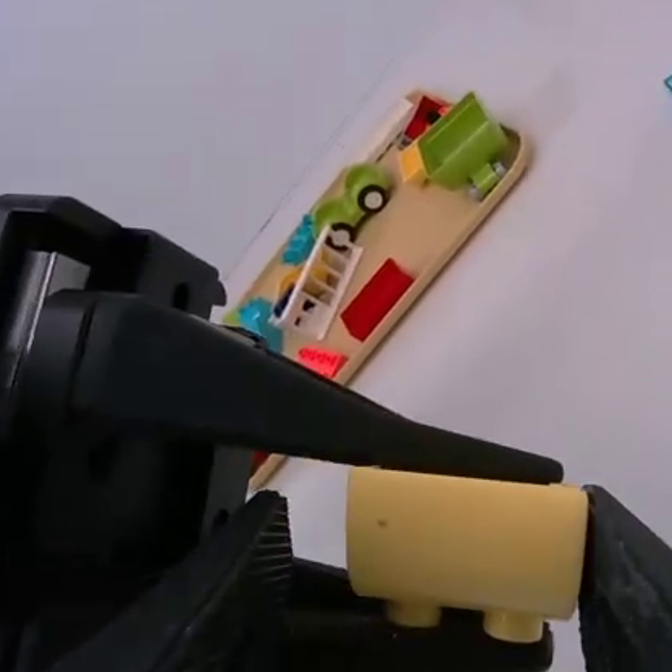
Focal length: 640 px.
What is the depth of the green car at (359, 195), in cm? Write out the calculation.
Physical size ≈ 7.6 cm
Opposite edges: (331, 227), (383, 169)
Size in the image = √((383 − 331)² + (227 − 169)²) = 78 px
Distance = focal length × physical size / size in the image = 640 × 7.6 / 78 = 62.4 cm
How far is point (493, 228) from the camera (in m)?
0.475
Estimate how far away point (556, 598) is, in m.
0.088
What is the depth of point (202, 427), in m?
0.098
